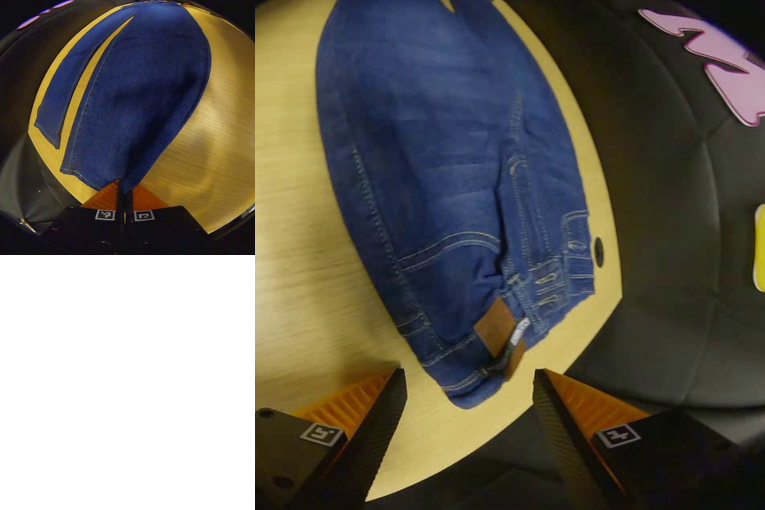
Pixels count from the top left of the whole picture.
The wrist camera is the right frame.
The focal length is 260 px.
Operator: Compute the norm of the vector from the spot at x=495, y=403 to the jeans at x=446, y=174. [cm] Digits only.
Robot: 22.8
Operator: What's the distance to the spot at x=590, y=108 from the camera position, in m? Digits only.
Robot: 0.474
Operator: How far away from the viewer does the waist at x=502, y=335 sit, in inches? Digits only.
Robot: 7.6
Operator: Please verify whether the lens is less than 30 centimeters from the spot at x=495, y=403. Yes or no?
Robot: yes
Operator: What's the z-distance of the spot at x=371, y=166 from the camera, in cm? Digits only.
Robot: 12.5
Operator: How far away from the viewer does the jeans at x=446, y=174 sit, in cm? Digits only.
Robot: 16.8
